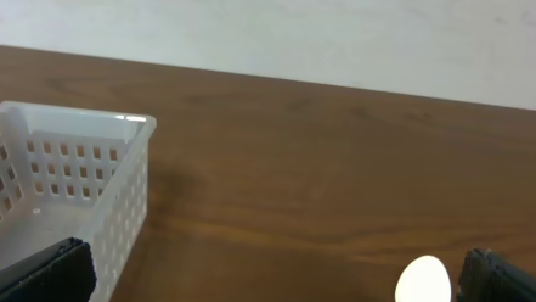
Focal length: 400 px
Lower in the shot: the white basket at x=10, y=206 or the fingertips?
the fingertips
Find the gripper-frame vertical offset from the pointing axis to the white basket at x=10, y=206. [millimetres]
down by 126 millimetres
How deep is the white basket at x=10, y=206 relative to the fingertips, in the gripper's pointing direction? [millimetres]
203 millimetres
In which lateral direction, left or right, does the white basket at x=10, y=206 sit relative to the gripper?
left
